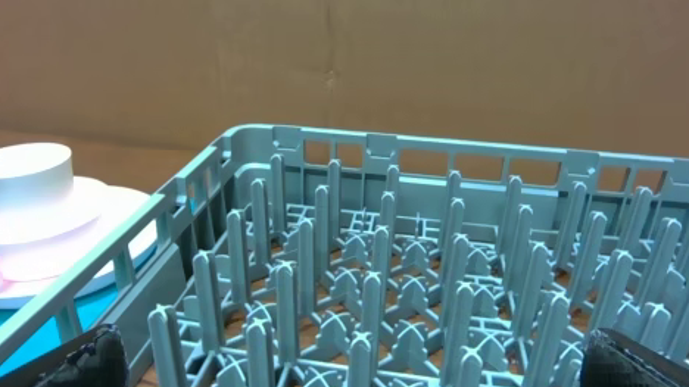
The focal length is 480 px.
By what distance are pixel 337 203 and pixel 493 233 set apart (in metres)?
0.152

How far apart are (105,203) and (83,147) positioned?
31.1cm

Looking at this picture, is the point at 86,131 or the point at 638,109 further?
the point at 86,131

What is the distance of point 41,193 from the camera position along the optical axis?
1.261ft

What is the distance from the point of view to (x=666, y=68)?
0.503 metres

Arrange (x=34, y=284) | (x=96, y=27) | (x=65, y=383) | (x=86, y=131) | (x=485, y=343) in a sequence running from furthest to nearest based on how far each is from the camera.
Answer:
(x=86, y=131)
(x=96, y=27)
(x=34, y=284)
(x=485, y=343)
(x=65, y=383)

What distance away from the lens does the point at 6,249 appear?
1.202ft

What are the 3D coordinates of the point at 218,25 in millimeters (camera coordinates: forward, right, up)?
(592, -157, 210)

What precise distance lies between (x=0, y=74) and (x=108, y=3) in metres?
0.231

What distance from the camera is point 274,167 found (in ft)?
1.473

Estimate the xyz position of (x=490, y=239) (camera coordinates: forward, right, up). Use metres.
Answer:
(0.455, 0.140, -0.043)

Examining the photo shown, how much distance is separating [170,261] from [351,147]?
0.209 meters

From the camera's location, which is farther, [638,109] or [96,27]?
[96,27]

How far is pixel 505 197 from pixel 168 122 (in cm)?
47.1

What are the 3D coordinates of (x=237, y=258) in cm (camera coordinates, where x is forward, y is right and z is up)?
(34.5, -7.6, -4.6)

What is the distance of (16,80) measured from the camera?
0.701 m

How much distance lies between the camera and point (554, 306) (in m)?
0.275

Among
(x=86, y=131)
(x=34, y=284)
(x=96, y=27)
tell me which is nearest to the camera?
(x=34, y=284)

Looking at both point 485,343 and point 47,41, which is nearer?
point 485,343

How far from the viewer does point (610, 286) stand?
0.318 metres

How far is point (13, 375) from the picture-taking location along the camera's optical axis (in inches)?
2.82

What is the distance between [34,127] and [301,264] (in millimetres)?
602

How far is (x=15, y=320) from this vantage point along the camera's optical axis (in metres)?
0.224
